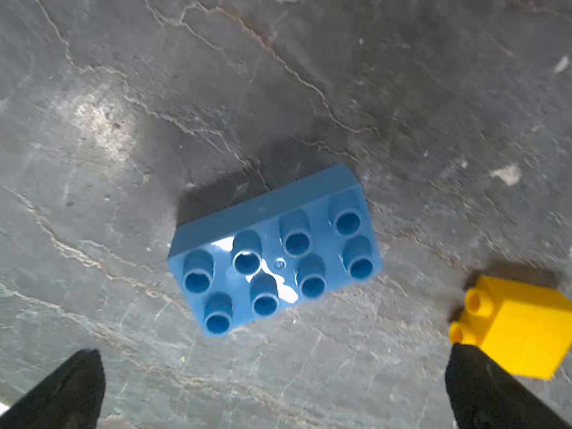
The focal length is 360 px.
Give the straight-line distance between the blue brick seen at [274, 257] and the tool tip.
30 millimetres

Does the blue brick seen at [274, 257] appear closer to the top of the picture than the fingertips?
yes

